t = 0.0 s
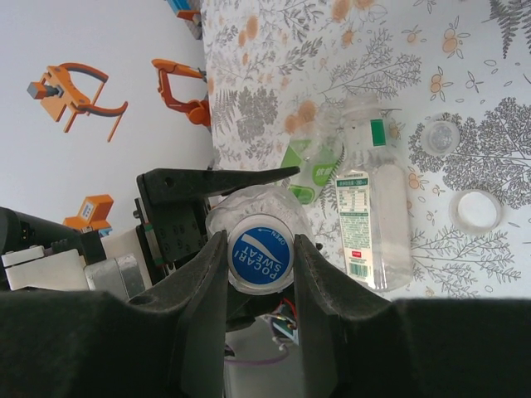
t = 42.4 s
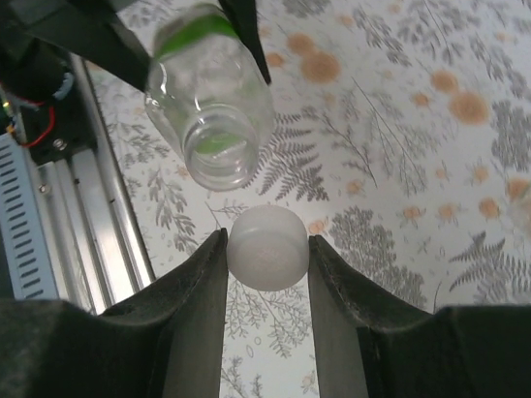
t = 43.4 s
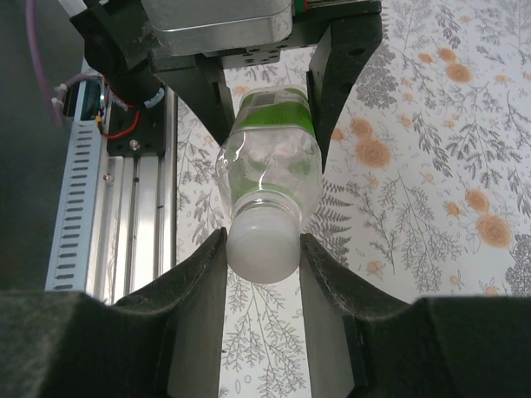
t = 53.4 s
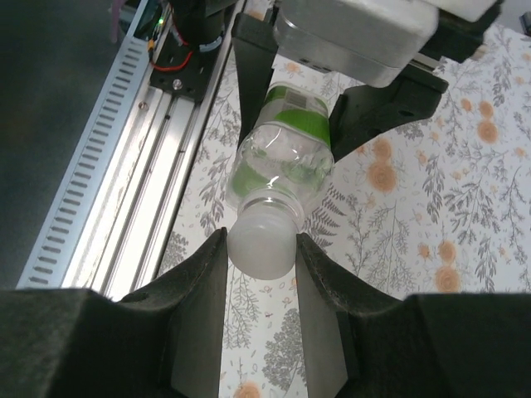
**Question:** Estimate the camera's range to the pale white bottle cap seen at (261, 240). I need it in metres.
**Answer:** 0.139

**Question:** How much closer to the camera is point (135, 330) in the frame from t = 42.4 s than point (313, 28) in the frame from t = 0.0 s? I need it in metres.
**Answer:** 0.389

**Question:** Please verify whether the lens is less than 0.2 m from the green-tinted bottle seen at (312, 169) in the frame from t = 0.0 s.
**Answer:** No.

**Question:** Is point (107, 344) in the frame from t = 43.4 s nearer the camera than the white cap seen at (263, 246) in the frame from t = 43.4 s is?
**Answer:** Yes.

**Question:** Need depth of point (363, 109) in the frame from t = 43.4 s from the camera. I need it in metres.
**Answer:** 0.481

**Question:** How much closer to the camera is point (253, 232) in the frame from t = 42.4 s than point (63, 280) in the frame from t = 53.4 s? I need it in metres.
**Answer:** 0.212

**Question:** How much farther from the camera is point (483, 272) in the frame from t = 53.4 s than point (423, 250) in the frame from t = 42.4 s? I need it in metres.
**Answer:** 0.104

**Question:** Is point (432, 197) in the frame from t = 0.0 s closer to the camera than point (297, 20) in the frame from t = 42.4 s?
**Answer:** Yes.

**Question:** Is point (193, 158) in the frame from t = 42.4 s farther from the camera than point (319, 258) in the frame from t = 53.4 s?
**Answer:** Yes.

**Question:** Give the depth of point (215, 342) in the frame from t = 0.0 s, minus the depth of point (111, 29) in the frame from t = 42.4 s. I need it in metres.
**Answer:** -0.087

